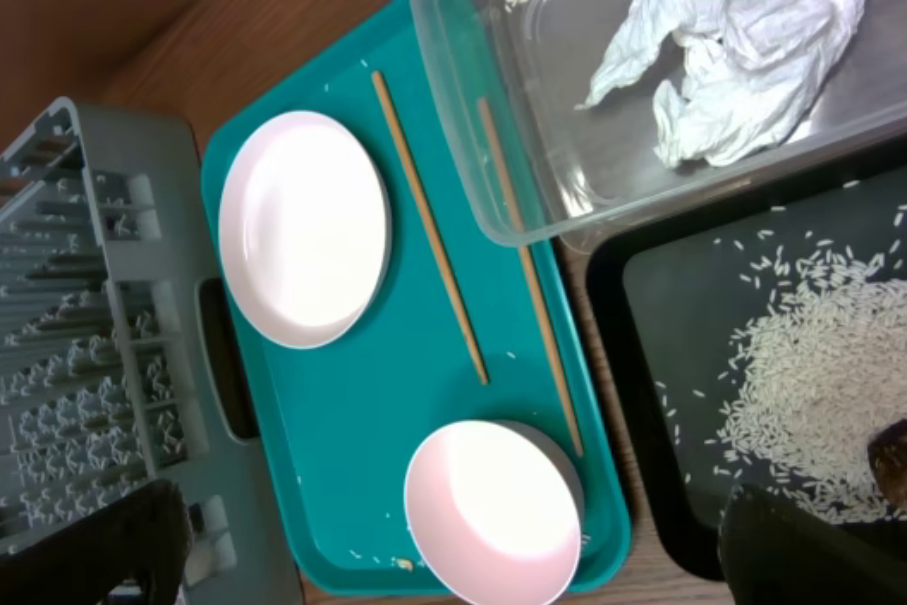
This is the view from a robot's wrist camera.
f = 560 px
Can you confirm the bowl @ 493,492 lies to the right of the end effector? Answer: yes
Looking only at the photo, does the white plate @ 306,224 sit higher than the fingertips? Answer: Yes.
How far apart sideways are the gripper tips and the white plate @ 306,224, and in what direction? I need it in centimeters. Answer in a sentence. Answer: Compared with the fingertips, the white plate @ 306,224 sits off to the side by 12.2 cm left.
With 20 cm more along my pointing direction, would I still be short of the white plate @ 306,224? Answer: yes
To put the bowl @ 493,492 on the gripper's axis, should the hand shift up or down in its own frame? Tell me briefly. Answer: It's down in the gripper's frame.
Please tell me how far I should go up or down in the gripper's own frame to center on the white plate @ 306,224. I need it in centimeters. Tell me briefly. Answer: It's 5.7 cm down.
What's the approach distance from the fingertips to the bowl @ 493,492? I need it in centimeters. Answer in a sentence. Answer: Projected onto the approach axis, the distance from the fingertips to the bowl @ 493,492 comes to 22.0 cm.
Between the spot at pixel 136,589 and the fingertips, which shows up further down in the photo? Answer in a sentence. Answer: The spot at pixel 136,589 is further down in the photo.
